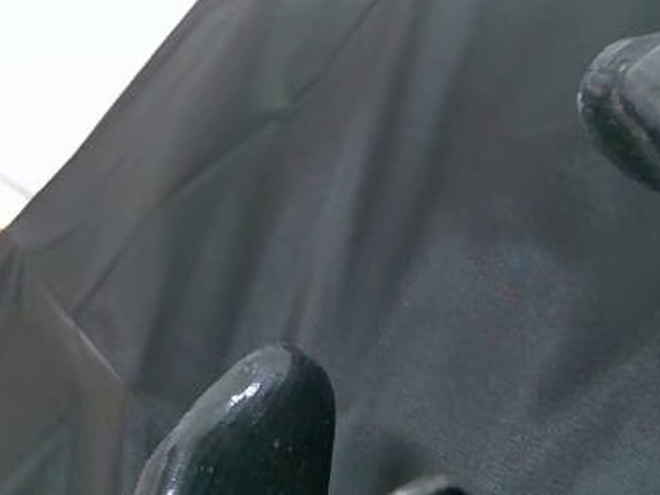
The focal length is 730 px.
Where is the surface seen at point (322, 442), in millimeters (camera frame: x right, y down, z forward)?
(-1, 25, 96)

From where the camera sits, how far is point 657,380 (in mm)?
126

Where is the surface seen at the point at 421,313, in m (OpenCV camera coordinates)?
(0.023, 0.016, 0.180)

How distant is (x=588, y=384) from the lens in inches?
5.35

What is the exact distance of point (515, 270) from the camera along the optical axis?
167 mm

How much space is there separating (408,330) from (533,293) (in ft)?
0.114

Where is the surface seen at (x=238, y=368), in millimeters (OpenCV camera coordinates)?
(-12, 17, 102)

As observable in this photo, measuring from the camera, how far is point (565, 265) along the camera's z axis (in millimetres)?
157

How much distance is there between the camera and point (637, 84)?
0.081 metres

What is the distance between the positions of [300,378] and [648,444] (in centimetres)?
6.5

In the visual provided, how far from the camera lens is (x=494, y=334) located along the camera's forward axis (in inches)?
6.31

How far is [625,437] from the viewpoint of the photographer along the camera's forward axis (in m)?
0.124

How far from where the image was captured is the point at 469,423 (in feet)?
0.493

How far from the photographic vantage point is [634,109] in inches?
3.16
